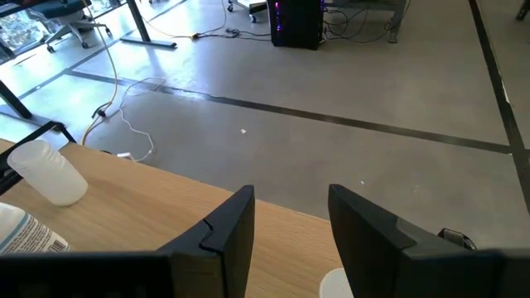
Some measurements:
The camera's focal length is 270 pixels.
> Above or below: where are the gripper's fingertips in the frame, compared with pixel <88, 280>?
above
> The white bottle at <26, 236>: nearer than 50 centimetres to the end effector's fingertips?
yes
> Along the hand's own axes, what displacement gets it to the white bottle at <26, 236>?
left 18.1 centimetres, down 6.7 centimetres, forward 5.6 centimetres
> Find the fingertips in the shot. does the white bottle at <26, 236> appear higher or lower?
lower
